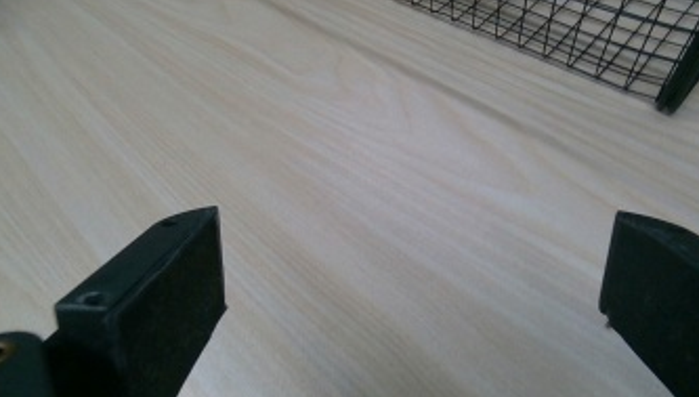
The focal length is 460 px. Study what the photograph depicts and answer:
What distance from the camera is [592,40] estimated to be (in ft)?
0.698

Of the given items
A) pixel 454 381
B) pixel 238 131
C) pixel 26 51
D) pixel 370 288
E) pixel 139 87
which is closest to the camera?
pixel 454 381

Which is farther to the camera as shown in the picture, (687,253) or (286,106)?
(286,106)

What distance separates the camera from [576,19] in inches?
8.88

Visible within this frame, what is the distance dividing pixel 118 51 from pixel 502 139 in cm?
22.4

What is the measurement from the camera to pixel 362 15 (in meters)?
0.255

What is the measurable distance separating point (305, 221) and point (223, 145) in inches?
2.40

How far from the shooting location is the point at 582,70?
0.205 metres

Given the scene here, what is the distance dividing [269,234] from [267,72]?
99 millimetres

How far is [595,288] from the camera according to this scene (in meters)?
0.147

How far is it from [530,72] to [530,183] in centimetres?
6.5

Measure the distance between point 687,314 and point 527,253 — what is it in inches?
3.42

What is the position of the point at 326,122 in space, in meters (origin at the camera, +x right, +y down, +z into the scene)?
(-0.010, -0.035, 0.211)

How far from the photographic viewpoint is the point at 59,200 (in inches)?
8.19

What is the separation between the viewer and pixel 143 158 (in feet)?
0.706

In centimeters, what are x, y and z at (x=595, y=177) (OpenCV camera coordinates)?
(9.5, -0.8, 17.2)

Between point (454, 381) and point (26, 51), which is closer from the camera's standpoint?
point (454, 381)

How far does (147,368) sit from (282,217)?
117mm

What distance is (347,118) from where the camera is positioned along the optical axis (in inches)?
8.26

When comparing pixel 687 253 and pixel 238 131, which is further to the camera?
pixel 238 131

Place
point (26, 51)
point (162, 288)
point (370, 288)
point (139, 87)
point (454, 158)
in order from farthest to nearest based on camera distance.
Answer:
point (26, 51) > point (139, 87) > point (454, 158) > point (370, 288) > point (162, 288)

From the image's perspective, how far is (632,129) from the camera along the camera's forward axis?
0.596 feet

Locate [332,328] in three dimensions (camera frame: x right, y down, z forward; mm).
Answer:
(-5, 44, 154)
